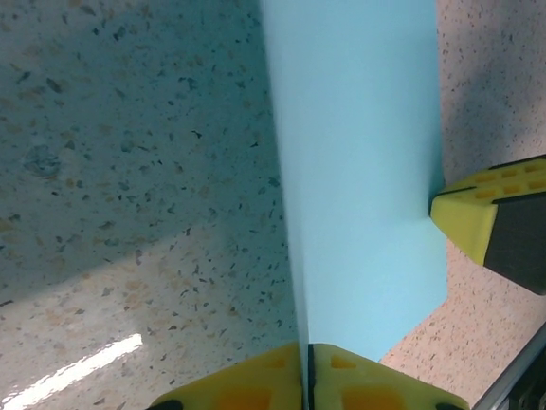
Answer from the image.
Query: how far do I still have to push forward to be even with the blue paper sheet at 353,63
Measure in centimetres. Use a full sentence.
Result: For the fingertips to be even with the blue paper sheet at 353,63, the arm must advance 9.9 centimetres.
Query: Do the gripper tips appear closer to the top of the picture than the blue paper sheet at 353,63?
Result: No.
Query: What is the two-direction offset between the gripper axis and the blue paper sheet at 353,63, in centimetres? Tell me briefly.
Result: Move 1.7 centimetres to the right and 6.4 centimetres up.
